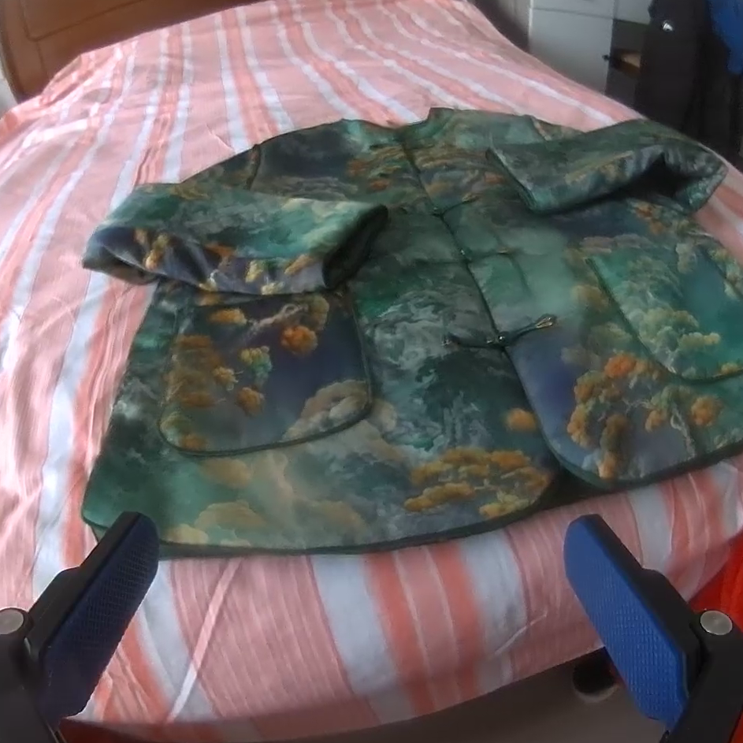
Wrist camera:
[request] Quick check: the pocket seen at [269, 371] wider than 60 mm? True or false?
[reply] True.
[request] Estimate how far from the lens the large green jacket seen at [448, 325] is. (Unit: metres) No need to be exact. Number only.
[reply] 0.33
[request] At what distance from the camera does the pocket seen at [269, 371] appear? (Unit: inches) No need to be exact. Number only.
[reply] 12
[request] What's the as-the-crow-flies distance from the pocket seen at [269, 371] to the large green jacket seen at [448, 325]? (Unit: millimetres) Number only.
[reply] 124
